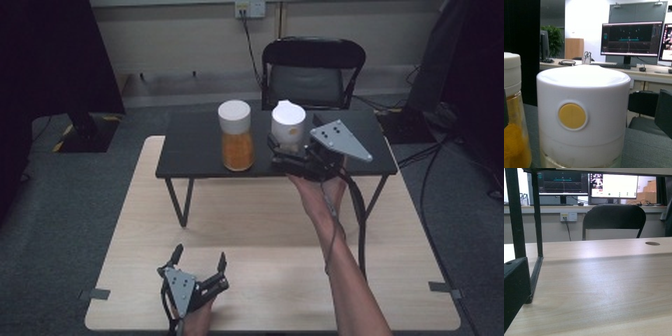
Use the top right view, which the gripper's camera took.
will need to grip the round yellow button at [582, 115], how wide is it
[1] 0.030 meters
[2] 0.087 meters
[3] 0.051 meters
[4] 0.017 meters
4
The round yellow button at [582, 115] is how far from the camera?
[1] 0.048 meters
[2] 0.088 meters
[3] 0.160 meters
2
